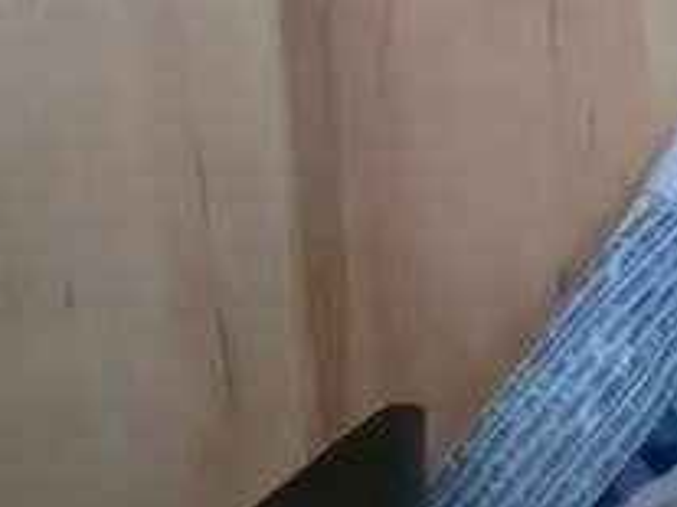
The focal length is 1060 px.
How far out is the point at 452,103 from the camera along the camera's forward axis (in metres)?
0.134

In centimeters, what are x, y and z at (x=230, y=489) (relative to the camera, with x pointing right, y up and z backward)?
(-1.3, -2.9, -13.1)

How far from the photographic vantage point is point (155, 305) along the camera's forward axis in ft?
0.434

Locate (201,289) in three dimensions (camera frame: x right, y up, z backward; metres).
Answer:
(-0.016, -0.004, -0.132)

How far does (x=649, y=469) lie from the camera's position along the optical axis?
121mm

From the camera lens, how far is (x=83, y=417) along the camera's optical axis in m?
0.131

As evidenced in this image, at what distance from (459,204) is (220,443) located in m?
0.041

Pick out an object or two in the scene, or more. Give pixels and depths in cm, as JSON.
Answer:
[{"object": "small white tube", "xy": [649, 384], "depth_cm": 12.1}]

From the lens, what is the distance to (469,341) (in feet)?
0.433

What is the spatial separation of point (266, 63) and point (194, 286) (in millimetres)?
29

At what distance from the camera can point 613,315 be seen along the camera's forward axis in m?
0.124

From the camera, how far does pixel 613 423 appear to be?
0.121 m

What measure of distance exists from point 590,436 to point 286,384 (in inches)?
1.48

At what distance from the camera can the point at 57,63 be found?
5.28 inches

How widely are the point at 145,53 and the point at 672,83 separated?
0.218 ft
